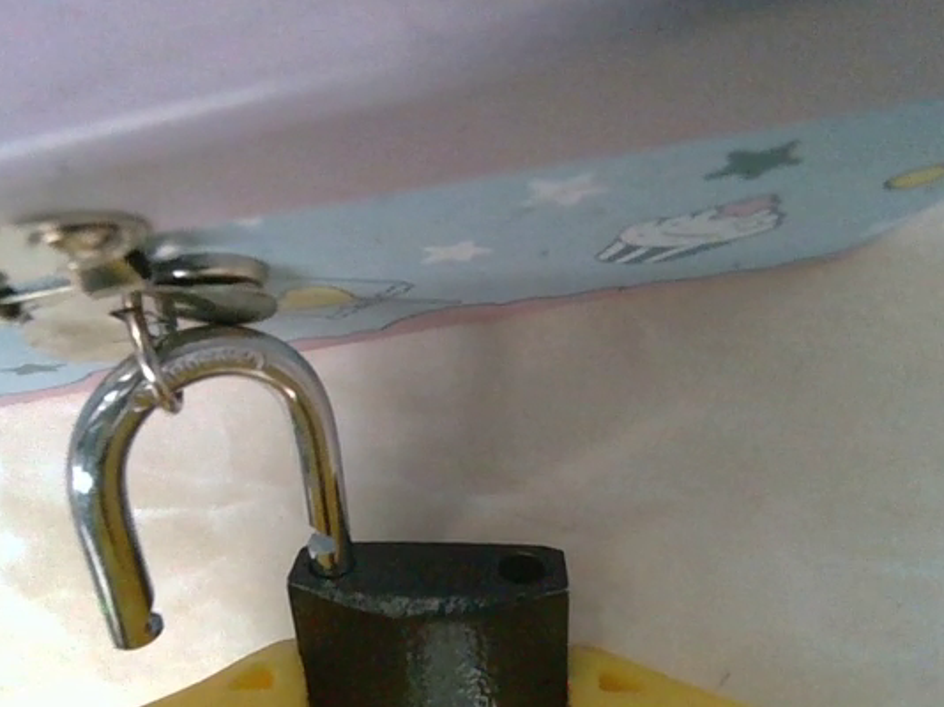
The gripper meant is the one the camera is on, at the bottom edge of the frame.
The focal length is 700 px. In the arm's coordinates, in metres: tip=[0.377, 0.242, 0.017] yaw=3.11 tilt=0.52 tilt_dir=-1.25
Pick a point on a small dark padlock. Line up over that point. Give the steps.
Small dark padlock: at (433, 656)
Going straight down, the gripper lands at: (429, 687)
Offset right in the picture ≈ 0.004 m
Offset up in the picture ≈ 0.009 m
Picture right, in the arm's axes = (cos(yaw), sin(yaw)) = (cos(3.11), sin(3.11)) = (-1.000, 0.032)
Picture up, in the arm's axes = (-sin(yaw), cos(yaw)) = (-0.032, -1.000)
Move = offset right × picture right + offset up × picture up = 0.004 × (-1.000, 0.032) + 0.009 × (-0.032, -1.000) = (-0.004, -0.009) m
Target = tip + move = (0.377, 0.242) + (-0.004, -0.009) = (0.373, 0.233) m
Length of the move = √((-0.004)² + (-0.009)²) = 0.010 m
Lined up already (within 0.02 m)? 0.010 < 0.02, so yes
